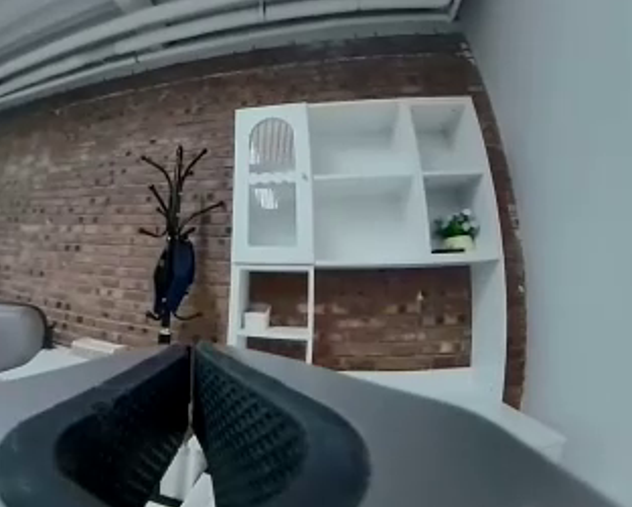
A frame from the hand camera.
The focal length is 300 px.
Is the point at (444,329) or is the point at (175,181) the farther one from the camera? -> point at (444,329)
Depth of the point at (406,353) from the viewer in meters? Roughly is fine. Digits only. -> 1.5
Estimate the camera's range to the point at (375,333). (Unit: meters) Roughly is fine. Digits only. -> 1.5
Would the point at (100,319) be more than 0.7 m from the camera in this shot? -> yes
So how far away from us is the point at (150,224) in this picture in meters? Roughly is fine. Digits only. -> 1.5
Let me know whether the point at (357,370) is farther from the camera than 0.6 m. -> yes
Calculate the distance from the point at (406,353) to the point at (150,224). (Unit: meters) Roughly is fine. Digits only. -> 1.4
